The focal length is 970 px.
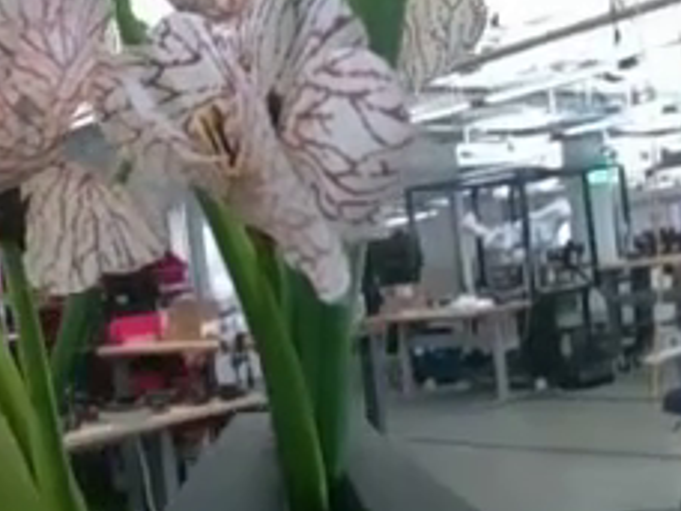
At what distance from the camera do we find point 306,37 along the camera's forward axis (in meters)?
0.089

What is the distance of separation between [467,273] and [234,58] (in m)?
5.768

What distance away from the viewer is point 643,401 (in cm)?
584.6

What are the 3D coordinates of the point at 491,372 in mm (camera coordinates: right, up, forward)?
(879, -701, 5927)

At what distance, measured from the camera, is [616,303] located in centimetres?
557.6

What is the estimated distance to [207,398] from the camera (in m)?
3.905

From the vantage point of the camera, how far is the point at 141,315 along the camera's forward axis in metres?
4.401

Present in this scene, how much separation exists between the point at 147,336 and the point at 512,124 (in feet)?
8.286

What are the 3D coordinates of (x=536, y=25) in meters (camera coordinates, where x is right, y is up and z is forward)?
(1.037, 1.243, 5.464)

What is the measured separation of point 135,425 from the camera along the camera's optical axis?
11.177ft

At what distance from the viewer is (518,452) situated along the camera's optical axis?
17.031ft

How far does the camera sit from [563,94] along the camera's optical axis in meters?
5.494

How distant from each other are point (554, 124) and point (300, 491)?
5.642 meters

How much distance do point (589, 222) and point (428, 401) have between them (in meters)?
1.479

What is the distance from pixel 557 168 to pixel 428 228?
803 millimetres

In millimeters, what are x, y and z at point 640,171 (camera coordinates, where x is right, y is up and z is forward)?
(1579, 442, 5431)

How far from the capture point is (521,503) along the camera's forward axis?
4.406 m
